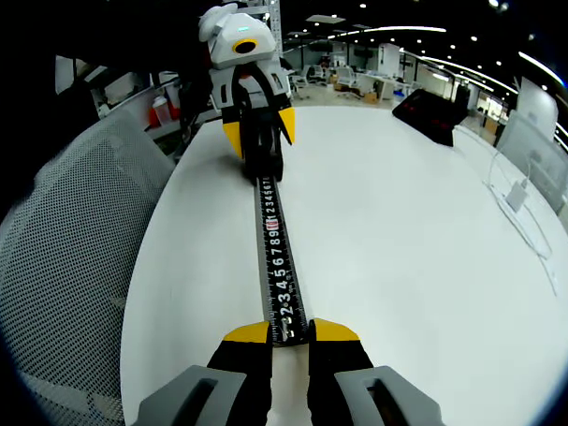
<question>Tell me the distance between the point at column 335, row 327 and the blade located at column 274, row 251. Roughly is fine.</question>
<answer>about 89 mm</answer>
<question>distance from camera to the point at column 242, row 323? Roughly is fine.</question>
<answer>about 129 mm</answer>
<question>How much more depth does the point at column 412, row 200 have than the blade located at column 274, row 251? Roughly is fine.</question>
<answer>about 43 mm</answer>
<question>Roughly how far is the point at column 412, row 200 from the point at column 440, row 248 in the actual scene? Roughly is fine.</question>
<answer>about 75 mm</answer>
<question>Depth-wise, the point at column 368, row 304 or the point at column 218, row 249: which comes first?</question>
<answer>the point at column 368, row 304</answer>
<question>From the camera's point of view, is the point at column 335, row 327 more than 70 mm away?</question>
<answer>yes</answer>
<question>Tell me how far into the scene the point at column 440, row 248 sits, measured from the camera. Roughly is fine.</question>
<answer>about 153 mm</answer>
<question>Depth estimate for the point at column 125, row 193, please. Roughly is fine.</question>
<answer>about 221 mm</answer>
